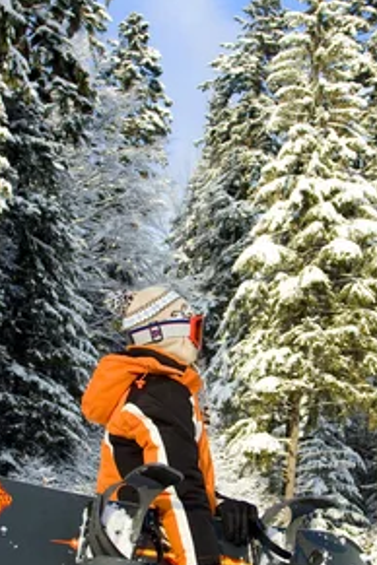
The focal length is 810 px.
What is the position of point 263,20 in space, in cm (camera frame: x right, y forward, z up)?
(253, 2730, 878)

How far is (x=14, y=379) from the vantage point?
15689mm

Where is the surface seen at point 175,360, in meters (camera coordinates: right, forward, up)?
(-0.05, 3.35, -0.32)

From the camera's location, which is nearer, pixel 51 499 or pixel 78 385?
pixel 51 499

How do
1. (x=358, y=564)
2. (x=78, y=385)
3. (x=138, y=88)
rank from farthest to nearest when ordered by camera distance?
(x=138, y=88)
(x=78, y=385)
(x=358, y=564)

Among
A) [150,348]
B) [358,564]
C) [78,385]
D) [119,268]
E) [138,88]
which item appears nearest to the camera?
[150,348]

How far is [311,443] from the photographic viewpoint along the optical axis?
19.1 metres

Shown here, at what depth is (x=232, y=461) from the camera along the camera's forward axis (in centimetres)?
1766

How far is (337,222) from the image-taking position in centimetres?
1582

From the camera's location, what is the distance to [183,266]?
1125 inches

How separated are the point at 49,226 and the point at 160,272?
7.50m

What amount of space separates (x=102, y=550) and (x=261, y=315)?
43.8 feet

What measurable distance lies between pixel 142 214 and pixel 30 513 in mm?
19844

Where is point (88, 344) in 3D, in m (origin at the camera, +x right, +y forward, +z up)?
(-2.17, 17.69, -1.36)

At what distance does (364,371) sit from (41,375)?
6.36 meters

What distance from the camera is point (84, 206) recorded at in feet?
72.5

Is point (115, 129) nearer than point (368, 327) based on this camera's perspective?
No

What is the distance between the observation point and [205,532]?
3186 millimetres

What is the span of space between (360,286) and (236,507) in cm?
1239

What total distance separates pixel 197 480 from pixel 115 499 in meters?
0.34

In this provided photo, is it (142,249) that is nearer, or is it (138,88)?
(142,249)

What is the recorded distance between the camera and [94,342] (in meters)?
21.6

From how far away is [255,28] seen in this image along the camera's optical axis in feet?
90.2
